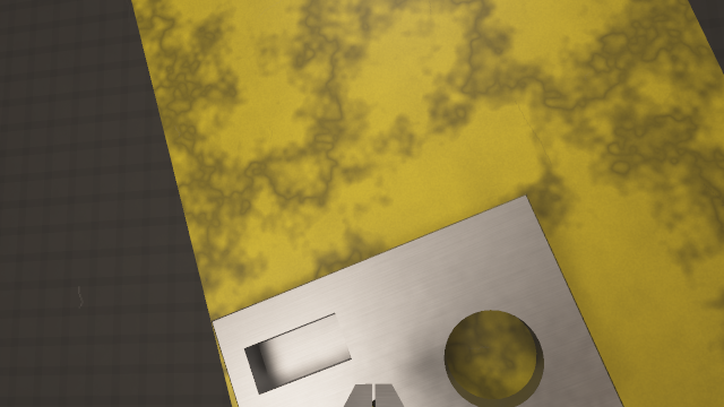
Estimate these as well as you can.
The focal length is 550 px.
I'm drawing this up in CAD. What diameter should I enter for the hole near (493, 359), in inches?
1.3 inches

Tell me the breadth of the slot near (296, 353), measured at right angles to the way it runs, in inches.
0.7 inches

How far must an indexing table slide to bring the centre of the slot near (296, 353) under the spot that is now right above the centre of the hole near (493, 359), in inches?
2.6 inches

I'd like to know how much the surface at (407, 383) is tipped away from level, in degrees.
0°

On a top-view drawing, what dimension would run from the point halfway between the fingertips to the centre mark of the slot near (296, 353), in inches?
1.3 inches

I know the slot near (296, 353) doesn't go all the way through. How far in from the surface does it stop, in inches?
0.6 inches

